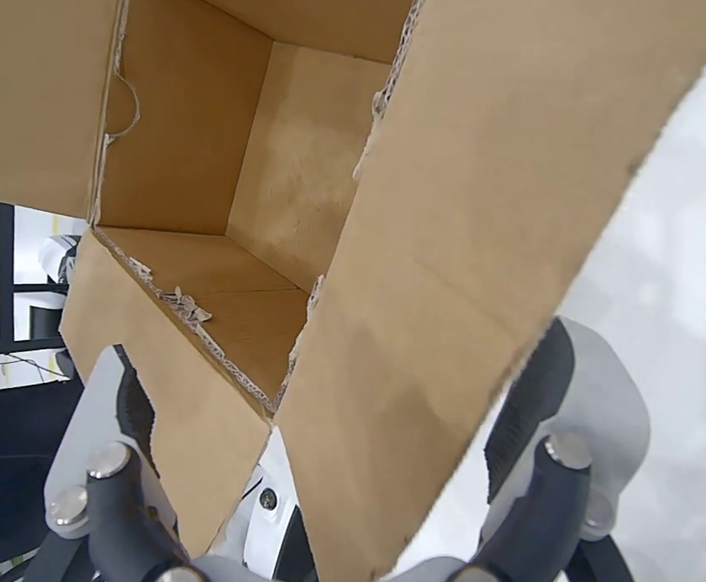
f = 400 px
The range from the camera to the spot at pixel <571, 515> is 6.6 centimeters.
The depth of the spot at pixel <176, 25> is 36.1 centimeters.
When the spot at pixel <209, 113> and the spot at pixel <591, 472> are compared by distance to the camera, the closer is the spot at pixel <591, 472>.
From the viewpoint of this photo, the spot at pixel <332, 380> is 18.3 centimeters away.
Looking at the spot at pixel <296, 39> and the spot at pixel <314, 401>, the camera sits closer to the spot at pixel <314, 401>.
